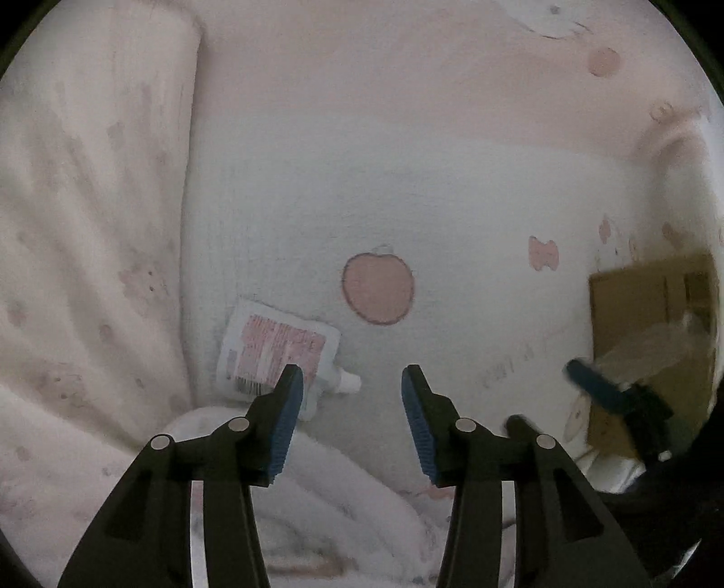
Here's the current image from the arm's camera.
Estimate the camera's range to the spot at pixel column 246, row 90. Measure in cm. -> 18.0 centimetres
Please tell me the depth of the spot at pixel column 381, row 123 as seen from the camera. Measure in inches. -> 8.3 inches
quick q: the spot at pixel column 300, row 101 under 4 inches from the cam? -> No
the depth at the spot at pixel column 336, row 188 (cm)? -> 20.1 centimetres
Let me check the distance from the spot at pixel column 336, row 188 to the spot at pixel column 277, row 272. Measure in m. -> 0.078 metres
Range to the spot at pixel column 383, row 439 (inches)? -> 8.0 inches
